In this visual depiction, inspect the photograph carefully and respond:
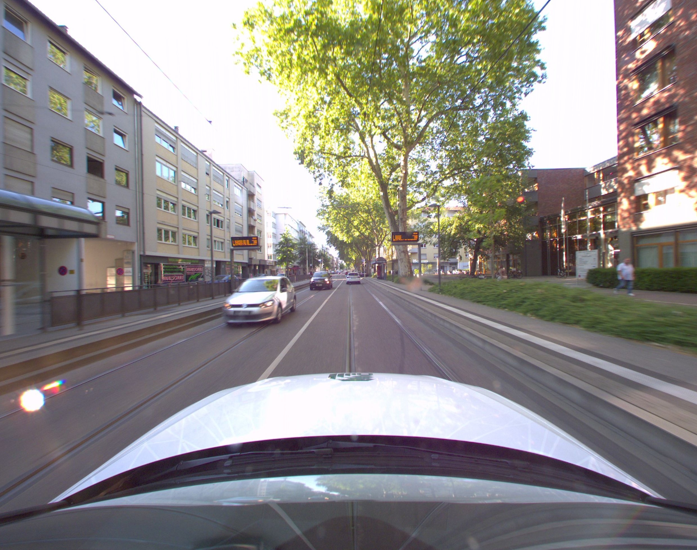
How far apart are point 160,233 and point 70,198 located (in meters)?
9.84

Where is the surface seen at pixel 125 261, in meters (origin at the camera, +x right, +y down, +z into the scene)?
(-17.00, -1.00, 20.68)

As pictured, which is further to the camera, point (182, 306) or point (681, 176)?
point (681, 176)

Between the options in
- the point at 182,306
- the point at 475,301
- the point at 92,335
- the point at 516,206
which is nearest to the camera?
the point at 92,335

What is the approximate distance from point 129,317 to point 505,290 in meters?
11.9

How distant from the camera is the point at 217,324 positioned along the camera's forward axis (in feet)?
27.3

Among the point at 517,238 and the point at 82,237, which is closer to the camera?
the point at 82,237

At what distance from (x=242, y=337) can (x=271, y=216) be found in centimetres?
6572

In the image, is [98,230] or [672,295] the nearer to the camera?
[98,230]

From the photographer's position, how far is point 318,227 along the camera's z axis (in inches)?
2977

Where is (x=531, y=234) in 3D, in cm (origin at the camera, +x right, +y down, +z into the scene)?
(2160, -477, 3229)

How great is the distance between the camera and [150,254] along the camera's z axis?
21919 millimetres

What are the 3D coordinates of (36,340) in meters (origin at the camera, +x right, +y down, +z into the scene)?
(-6.29, 1.30, 5.50)

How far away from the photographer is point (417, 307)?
369 inches

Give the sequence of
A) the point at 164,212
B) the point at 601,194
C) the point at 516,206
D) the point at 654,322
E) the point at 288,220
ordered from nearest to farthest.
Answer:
the point at 654,322 < the point at 164,212 < the point at 516,206 < the point at 601,194 < the point at 288,220

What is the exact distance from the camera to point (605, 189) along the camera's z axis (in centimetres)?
3166

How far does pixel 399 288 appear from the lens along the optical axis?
18.6 metres

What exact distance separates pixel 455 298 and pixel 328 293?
9925 millimetres

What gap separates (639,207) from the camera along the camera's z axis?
1549 cm

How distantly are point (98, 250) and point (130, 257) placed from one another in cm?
256

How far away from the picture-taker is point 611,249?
22.8 meters

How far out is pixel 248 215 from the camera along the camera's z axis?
46.3 m

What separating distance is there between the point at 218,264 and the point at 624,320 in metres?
36.5
